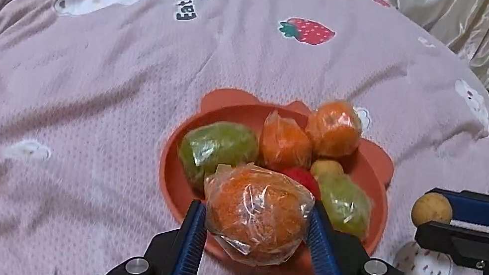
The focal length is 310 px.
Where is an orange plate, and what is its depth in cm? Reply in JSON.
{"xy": [369, 167], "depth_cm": 21.6}
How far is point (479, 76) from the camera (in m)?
1.191
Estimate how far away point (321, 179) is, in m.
0.190
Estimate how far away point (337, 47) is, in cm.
33.6
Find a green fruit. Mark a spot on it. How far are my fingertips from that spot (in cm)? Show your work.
Where the fingertips would meet: at (254, 216), depth ≈ 13.1 cm
Green fruit: at (223, 142), depth ≈ 18.8 cm
Ahead = object depth - fingertip depth = 18.8 - 13.1 = 5.7 cm
Right of the fingertips ≈ -1.9 cm
Down from the fingertips ≈ -3.1 cm
Straight-line distance = √(ahead² + right² + down²) = √(5.7² + (-1.9)² + (-3.1)²) = 6.8 cm
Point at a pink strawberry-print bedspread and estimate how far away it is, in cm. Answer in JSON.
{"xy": [24, 97], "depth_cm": 19.1}
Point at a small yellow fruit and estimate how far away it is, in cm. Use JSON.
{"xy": [433, 205], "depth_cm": 13.8}
